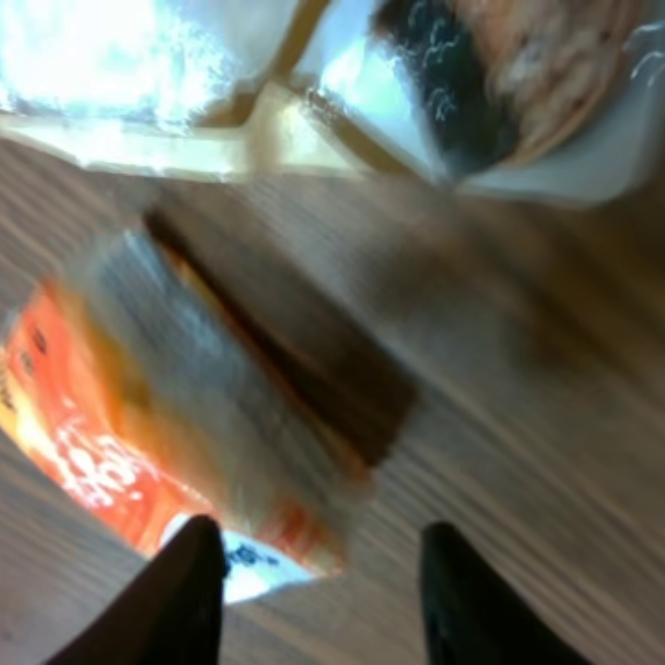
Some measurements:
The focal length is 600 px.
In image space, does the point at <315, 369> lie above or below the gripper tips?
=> above
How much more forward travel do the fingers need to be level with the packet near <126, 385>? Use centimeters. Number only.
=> 2.2
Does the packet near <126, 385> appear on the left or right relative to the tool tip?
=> left
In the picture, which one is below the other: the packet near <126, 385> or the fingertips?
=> the fingertips
